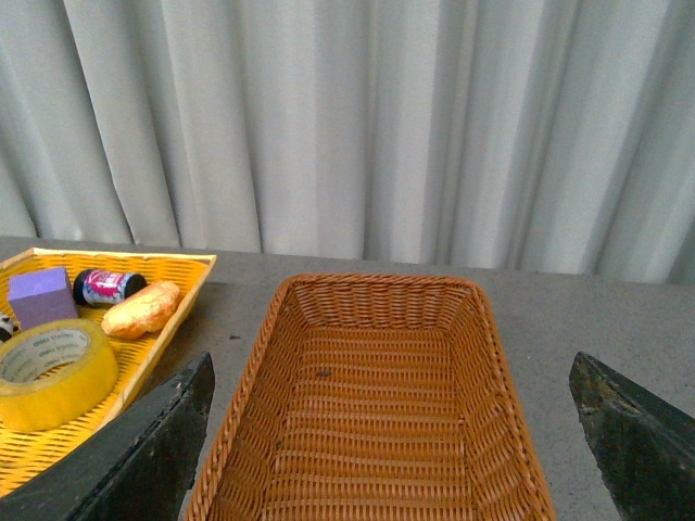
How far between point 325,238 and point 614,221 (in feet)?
1.487

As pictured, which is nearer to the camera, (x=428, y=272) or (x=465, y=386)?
(x=465, y=386)

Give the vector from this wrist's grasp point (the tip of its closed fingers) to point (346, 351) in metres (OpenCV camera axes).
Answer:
(-0.009, 0.076, 0.399)

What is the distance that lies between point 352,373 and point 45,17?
602mm

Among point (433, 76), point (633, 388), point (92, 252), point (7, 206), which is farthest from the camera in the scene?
point (7, 206)

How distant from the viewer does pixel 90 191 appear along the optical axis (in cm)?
69.5

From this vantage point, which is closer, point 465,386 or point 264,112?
point 465,386

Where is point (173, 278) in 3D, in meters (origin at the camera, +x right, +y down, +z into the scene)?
(-0.240, 0.017, 0.590)

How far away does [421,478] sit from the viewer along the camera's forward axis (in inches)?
14.28

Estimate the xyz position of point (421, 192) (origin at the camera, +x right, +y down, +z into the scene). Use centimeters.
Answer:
(10.9, -10.9, 64.5)

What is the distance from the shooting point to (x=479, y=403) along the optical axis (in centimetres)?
39.9

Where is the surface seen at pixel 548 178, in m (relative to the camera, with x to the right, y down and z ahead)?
(0.305, -0.133, 0.654)

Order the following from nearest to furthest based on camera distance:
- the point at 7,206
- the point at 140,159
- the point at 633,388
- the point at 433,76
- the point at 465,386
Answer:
1. the point at 633,388
2. the point at 465,386
3. the point at 433,76
4. the point at 140,159
5. the point at 7,206

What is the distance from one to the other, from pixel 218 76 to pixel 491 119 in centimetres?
37.6

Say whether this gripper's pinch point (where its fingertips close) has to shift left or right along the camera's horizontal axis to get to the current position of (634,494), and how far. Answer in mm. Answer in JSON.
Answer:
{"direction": "right", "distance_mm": 45}

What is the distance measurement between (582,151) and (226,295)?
1.772 feet

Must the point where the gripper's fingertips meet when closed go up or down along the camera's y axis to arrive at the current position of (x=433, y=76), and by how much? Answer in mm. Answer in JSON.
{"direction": "up", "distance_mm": 269}

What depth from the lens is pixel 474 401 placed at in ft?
1.338

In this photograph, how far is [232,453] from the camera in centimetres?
32.9

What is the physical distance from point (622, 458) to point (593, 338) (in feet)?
1.716

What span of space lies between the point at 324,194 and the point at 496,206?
0.853 feet

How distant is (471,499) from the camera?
347mm

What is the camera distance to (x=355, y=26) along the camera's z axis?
543 mm

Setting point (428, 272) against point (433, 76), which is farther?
point (428, 272)

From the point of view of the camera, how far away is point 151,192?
68.2 centimetres

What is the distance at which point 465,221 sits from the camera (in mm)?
694

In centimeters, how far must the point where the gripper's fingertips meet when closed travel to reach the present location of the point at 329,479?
30.6
